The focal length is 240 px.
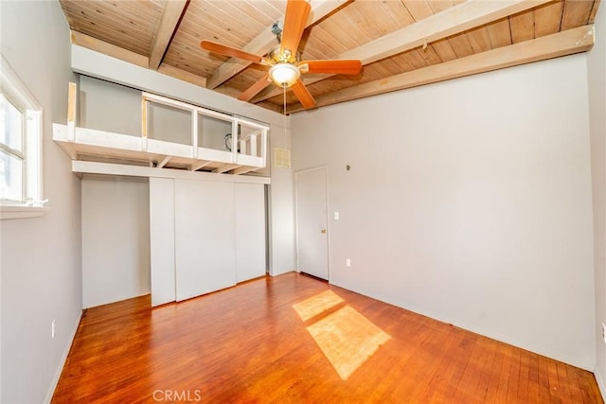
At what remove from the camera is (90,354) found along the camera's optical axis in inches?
90.3

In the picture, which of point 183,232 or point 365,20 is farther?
point 183,232

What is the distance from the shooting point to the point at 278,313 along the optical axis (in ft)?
10.3

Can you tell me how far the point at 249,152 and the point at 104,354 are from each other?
347 centimetres

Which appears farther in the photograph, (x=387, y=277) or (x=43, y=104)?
(x=387, y=277)

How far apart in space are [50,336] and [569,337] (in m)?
4.37

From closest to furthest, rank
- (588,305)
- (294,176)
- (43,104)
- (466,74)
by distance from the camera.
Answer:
1. (43,104)
2. (588,305)
3. (466,74)
4. (294,176)

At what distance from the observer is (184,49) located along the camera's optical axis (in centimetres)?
305

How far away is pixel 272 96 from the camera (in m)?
3.99

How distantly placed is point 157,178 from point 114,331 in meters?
1.91

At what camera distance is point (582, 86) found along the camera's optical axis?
213 cm

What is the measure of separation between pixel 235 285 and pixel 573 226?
168 inches

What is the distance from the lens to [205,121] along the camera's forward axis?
411 cm

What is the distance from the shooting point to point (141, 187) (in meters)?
3.71

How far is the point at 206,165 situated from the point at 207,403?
9.07 feet

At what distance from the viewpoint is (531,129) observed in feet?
7.72

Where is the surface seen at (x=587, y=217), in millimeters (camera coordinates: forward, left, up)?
(2104, -2492, -133)

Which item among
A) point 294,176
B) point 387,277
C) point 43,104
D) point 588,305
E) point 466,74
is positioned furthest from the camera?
point 294,176

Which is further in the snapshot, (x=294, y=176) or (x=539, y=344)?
(x=294, y=176)

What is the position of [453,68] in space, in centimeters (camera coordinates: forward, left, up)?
(277, -173, 154)

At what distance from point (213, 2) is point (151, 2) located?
60 cm

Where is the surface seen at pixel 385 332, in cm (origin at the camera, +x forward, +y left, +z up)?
(269, -93, -146)

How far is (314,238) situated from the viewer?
451cm
